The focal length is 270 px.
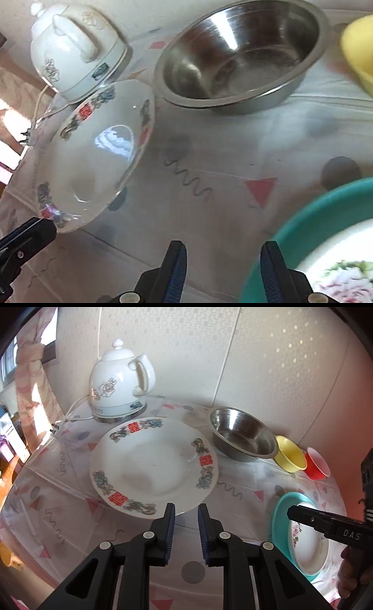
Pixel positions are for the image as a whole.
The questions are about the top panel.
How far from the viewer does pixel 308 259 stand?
125 millimetres

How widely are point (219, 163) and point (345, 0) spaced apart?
0.954 ft

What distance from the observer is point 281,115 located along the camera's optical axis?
22.7cm

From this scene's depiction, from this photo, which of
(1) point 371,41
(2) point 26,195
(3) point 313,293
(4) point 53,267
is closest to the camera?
(3) point 313,293

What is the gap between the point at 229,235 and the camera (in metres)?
0.19

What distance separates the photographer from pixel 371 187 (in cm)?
14.6

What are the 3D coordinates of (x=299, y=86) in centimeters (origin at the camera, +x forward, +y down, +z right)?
(23.4, -6.4, 10.5)

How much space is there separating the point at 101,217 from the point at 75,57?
254 mm

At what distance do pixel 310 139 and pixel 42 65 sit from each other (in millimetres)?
403

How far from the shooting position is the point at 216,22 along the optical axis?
290 mm

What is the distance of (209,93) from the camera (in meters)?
0.29

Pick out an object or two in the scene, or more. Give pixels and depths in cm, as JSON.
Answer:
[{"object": "red-character plate", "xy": [97, 152], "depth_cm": 33.4}, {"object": "steel bowl", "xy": [242, 60], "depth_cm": 29.7}]

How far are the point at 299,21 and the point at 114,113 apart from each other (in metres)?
0.24

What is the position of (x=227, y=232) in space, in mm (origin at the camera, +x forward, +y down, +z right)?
(193, 61, 30)

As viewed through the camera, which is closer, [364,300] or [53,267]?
[364,300]

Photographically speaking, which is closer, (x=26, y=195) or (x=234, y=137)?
(x=234, y=137)

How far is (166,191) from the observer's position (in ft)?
0.81

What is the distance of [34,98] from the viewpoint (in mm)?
659
